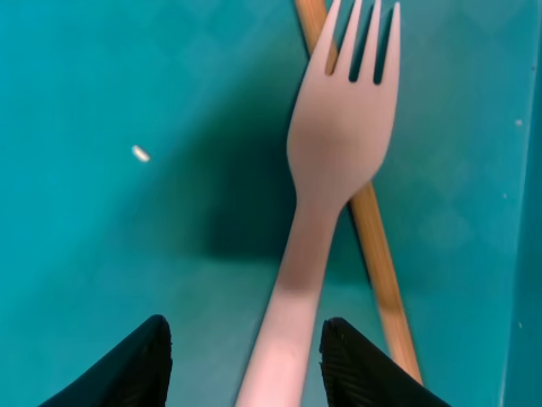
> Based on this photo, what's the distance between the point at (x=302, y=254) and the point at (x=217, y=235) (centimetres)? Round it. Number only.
3
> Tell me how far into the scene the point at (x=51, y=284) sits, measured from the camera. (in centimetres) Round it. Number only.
13
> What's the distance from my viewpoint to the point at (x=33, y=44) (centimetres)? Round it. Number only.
11
